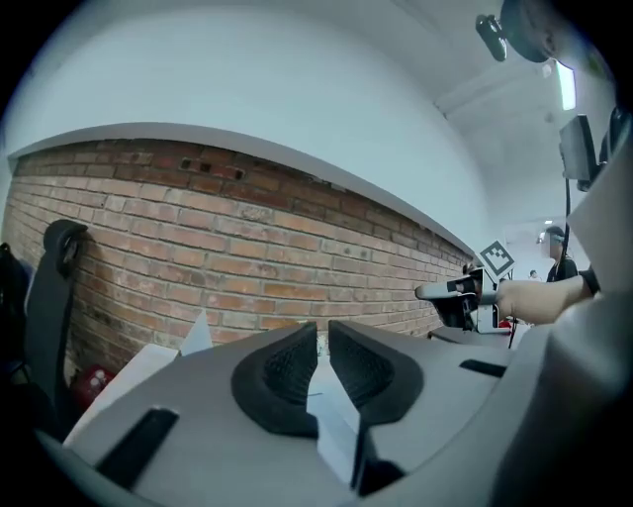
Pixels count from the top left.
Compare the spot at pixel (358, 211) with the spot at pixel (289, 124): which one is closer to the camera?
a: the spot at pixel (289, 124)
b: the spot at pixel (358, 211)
a
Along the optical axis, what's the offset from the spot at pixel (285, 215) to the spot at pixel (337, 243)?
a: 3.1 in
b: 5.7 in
a
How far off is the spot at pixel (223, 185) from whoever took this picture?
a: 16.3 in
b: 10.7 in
a
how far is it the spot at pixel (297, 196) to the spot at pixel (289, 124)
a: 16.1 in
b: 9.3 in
b
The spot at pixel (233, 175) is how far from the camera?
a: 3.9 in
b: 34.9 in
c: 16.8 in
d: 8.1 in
c
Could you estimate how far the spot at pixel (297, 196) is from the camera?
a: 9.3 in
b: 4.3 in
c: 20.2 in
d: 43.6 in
c
